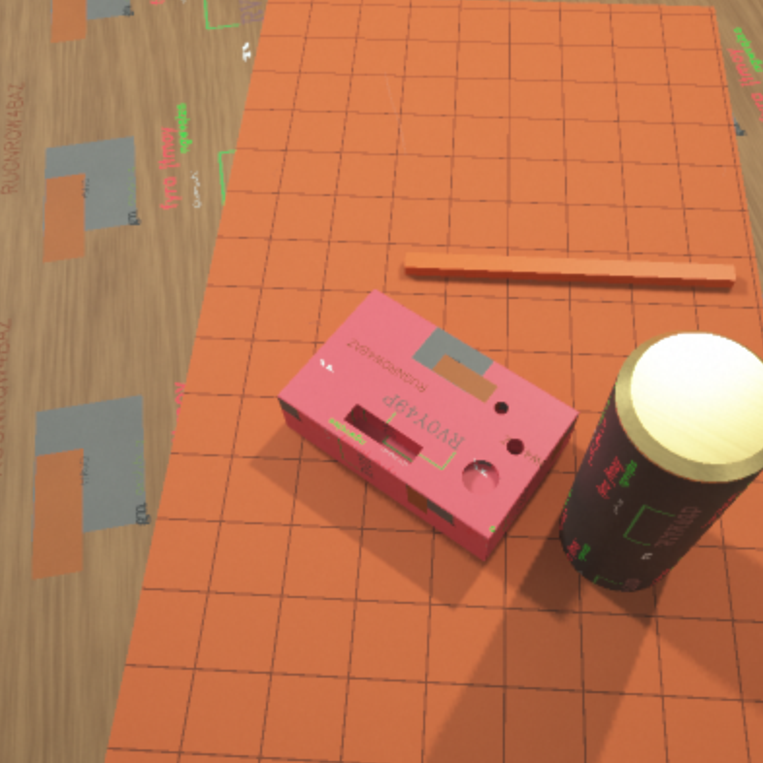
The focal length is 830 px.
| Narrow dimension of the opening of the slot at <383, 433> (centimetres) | 1 |
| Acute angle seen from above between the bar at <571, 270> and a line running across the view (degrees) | 4 |
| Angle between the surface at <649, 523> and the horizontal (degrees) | 90 |
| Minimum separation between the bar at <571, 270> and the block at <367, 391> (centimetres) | 3 |
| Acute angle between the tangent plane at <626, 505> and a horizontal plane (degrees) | 90 |
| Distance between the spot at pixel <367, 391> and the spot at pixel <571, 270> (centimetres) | 13 |
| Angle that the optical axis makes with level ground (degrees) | 61 |
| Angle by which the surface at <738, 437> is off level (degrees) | 0 |
